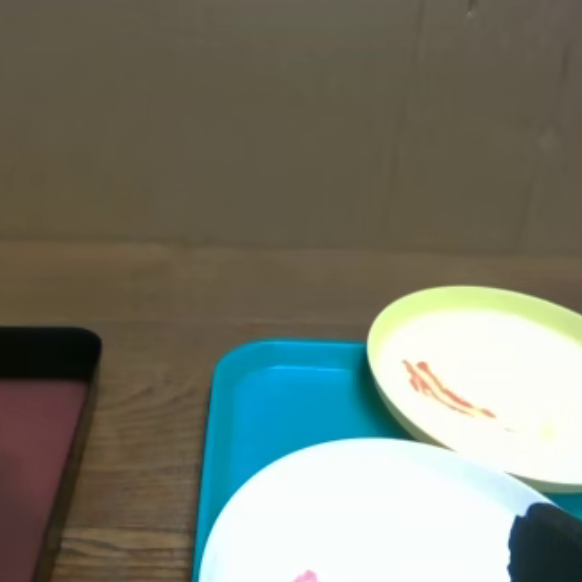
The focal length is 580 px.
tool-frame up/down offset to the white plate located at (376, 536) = 15.0 centimeters down.
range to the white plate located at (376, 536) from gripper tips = 21.9 centimeters.
